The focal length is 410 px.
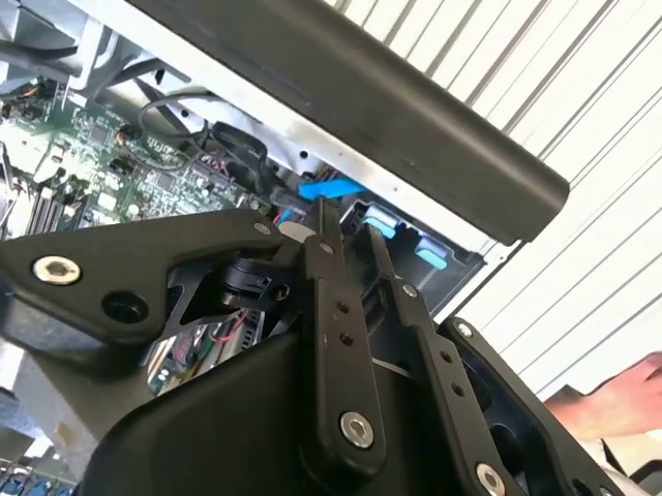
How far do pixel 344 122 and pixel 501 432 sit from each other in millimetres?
121

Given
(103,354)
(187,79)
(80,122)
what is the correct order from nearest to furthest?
(103,354)
(187,79)
(80,122)

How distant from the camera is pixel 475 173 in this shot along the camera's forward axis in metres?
0.173

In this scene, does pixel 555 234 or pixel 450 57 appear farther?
pixel 555 234

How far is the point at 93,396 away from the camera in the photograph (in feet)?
0.211

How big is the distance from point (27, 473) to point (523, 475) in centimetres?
43.9

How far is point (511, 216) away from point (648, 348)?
516mm

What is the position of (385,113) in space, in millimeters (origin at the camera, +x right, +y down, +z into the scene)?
(22, -53, 162)

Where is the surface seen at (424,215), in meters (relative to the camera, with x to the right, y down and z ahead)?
(0.042, -0.014, 0.183)

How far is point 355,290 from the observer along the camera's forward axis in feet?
0.343

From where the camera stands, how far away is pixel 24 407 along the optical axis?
2.72 inches

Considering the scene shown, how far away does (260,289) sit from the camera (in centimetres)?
11.4

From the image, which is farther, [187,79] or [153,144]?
[153,144]

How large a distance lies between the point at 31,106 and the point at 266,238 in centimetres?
31.5

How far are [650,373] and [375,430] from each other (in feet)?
2.161

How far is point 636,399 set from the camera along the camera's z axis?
22.01 inches

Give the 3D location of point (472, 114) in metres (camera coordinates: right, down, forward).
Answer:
(0.059, -0.055, 0.169)

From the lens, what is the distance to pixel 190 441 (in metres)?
0.059

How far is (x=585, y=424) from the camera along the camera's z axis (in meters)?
0.593

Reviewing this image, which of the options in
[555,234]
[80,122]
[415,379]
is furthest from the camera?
[555,234]

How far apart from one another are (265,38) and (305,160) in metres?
0.099

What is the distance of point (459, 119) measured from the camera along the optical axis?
0.167 meters
